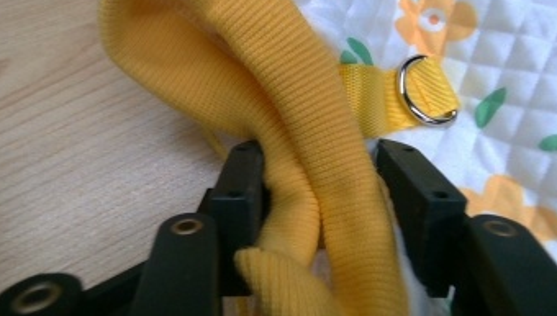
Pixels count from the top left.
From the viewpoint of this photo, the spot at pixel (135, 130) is 5 inches away.
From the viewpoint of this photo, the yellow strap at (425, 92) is 4 inches away.
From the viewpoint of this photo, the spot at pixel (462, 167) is 4 inches away.
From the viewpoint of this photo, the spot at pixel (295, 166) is 3 inches away.
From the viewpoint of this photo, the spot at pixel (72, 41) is 5 inches away.
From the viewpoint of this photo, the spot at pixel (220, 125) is 4 inches away.
